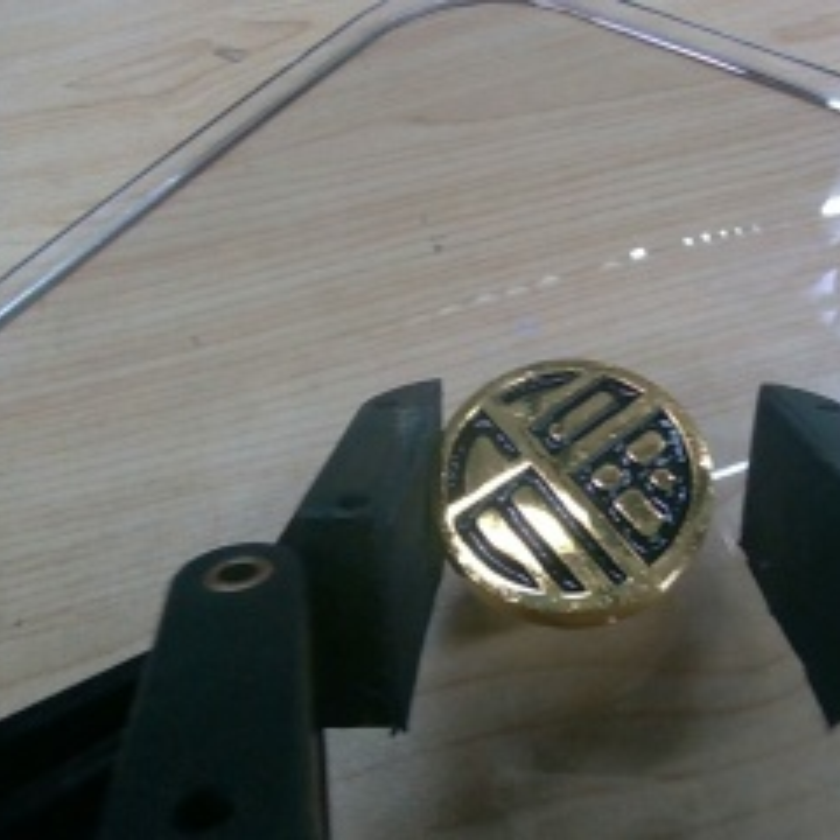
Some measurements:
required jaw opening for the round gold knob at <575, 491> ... 3 centimetres
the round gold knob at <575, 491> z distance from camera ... 9 centimetres
